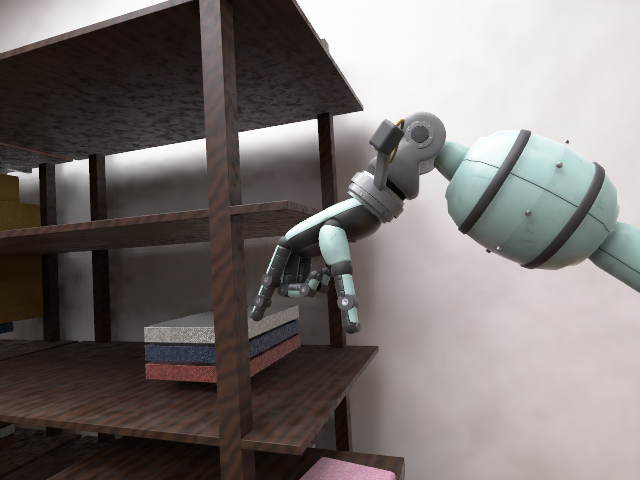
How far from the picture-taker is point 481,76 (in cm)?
174.0

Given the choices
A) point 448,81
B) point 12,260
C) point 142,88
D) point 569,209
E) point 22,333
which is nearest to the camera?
point 569,209

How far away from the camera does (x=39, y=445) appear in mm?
2225

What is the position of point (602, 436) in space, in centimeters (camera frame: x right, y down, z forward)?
(111.7, 77.7, 156.9)

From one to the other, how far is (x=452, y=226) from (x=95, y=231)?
1.386 metres

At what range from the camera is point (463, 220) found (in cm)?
39.2

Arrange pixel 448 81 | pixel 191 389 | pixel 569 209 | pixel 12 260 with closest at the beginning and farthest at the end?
pixel 569 209 → pixel 191 389 → pixel 448 81 → pixel 12 260

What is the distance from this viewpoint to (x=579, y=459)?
5.223 ft

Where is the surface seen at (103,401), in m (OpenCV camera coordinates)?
(-0.683, 0.509, 1.251)

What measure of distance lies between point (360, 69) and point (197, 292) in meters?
1.439

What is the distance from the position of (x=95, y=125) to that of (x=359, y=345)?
1.599 meters

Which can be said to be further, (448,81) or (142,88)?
(448,81)

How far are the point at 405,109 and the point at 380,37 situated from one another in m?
0.377

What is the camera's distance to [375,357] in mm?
1864

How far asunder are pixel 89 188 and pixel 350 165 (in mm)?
1662

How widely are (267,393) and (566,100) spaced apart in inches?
64.16

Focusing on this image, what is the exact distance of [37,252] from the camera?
2.180 m

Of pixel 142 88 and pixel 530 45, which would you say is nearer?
pixel 142 88

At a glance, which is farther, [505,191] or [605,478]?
[605,478]

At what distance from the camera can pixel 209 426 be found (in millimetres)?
1014

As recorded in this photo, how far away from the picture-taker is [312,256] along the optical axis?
466 mm

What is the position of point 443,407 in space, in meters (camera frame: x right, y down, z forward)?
(0.548, 0.744, 1.762)

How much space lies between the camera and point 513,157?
35.2 cm
